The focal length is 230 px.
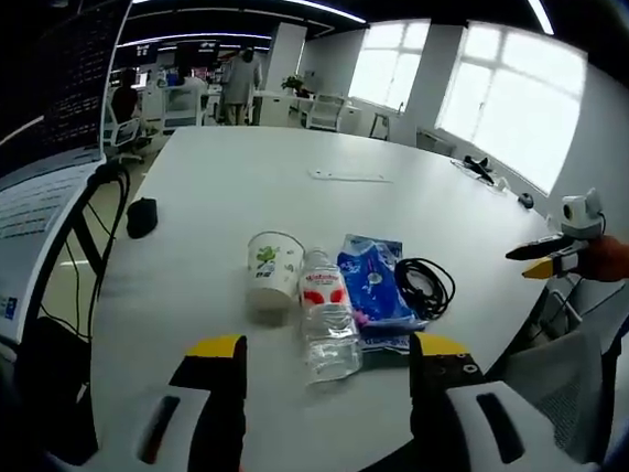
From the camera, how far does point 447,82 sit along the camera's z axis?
86.38 inches

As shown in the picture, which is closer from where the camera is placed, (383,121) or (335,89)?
(383,121)

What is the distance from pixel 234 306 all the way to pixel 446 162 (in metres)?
1.584

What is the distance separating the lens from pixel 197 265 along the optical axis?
29.7cm

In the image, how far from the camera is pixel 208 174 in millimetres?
517

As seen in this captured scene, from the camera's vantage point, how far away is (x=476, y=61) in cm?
174.1

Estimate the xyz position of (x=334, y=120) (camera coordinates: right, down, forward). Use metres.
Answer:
(0.272, -1.689, 3.109)

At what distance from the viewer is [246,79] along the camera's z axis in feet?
7.128

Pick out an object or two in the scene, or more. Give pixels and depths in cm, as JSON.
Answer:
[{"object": "cup", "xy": [274, 270], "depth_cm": 24.5}, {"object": "worktop", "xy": [299, 193], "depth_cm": 51.8}, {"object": "flat strip", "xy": [349, 175], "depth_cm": 66.9}]

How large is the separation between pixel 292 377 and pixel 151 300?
195 millimetres

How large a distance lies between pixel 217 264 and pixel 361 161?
2.249ft

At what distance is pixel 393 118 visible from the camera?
155.5cm

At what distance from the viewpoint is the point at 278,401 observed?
18.2 centimetres

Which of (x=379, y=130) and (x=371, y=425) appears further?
(x=379, y=130)

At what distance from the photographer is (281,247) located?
0.269 meters

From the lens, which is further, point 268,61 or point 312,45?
point 312,45

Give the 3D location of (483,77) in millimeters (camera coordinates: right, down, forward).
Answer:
(2012, -1947, 1760)

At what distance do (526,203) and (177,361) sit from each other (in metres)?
1.980
